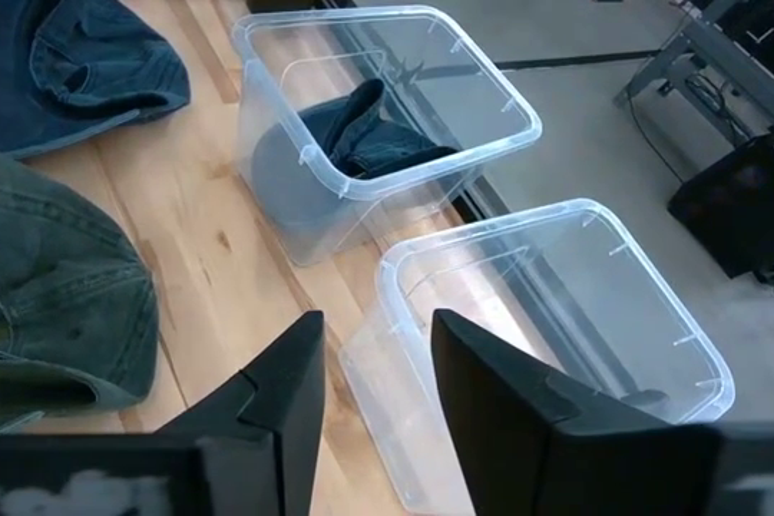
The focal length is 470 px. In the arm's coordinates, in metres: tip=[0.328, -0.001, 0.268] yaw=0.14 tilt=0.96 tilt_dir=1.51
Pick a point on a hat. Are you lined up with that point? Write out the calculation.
Hat: at (22, 303)
Spot straight below the gripper: (248, 487)
Error right in the image ~ -0.178 m
Error up in the image ~ 0.108 m
Image right, in the arm's axes = (cos(yaw), sin(yaw)) = (cos(0.14), sin(0.14)) = (0.990, 0.140)
Image up, in the arm's axes = (-sin(yaw), cos(yaw)) = (-0.140, 0.990)
Move = error right * image right + error up * image up = -0.178 * (0.990, 0.140) + 0.108 * (-0.140, 0.990) = (-0.191, 0.082) m
Target = tip + move = (0.328, -0.001) + (-0.191, 0.082) = (0.137, 0.081) m
Distance to move = sqrt((-0.191)**2 + 0.082**2) = 0.208 m
Lined up (within 0.02 m)? 0.208 >= 0.02, so no
